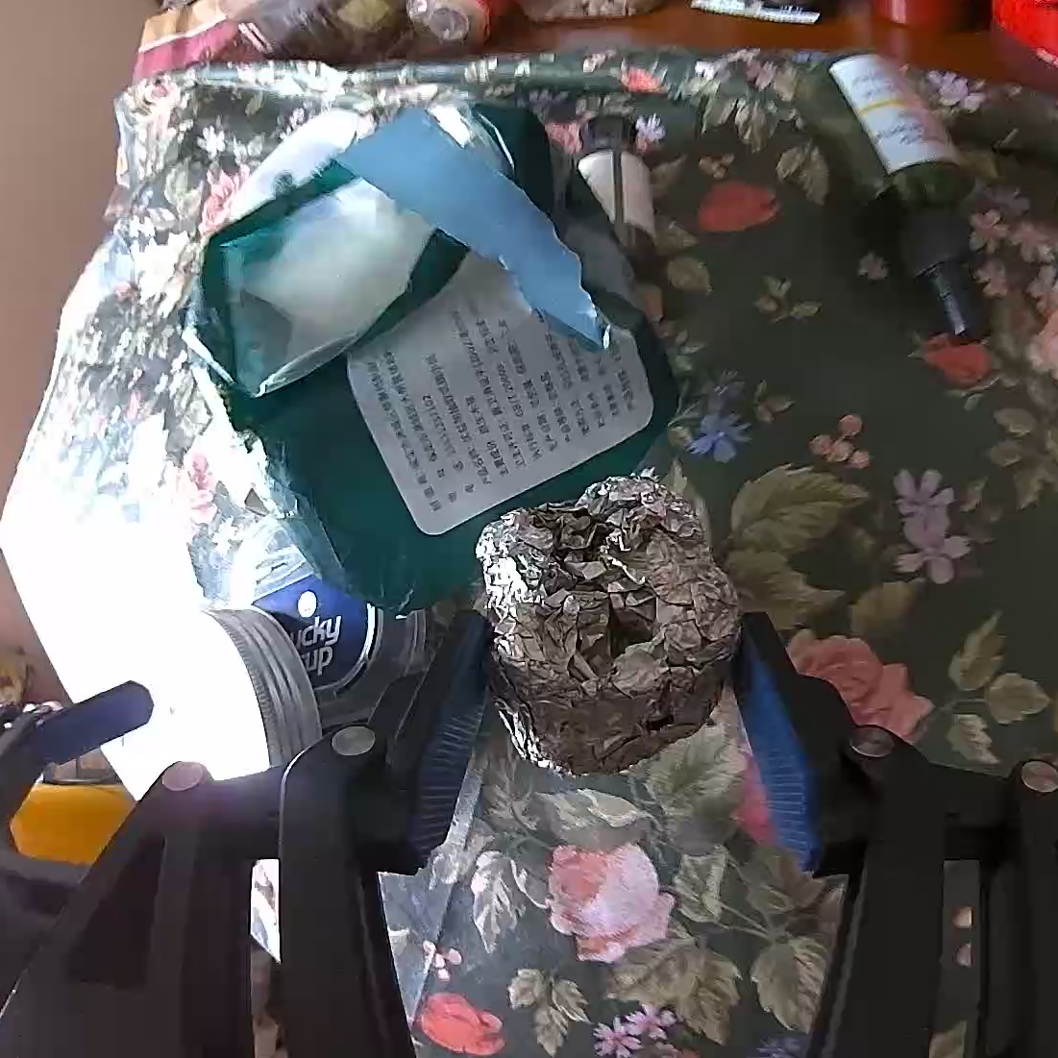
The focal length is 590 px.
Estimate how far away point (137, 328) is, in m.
0.302
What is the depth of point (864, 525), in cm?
13.6
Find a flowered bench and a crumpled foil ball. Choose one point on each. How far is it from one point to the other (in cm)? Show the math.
Flowered bench: pixel (1007, 520), depth ≈ 12.4 cm
Crumpled foil ball: pixel (608, 626), depth ≈ 10.3 cm
Offset in the image plane ≈ 10.2 cm
Depth offset = 12.4 - 10.3 = 2.1 cm
Straight-line distance = √(offset in the image plane² + depth offset²) = √(10.2² + 2.1²) = 10.4 cm
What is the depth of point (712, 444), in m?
0.155
